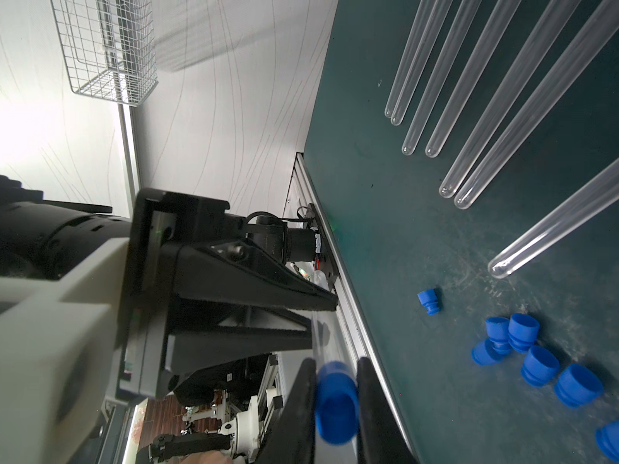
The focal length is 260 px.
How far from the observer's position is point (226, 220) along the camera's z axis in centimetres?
17.3

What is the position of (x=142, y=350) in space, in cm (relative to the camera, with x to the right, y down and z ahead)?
(-7.5, 5.0, 12.8)

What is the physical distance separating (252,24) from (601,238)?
629mm

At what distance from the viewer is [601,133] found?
0.435 ft

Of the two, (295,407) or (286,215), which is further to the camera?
(286,215)

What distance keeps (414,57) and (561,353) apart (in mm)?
286

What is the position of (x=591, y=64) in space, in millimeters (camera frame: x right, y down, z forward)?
(168, -93, 137)

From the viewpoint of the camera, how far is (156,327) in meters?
0.126

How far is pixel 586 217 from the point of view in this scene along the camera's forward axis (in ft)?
0.449

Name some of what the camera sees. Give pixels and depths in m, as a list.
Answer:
- bright blue stepped plastic stopper [336,406]: 0.078 m

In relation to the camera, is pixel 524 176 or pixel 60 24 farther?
pixel 60 24

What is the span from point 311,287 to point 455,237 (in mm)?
158

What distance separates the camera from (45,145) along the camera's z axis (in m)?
0.607

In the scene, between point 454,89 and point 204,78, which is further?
point 204,78

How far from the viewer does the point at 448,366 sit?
0.223m

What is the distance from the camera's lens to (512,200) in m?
0.177

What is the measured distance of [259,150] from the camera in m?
0.688

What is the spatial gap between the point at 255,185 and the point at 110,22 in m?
0.395
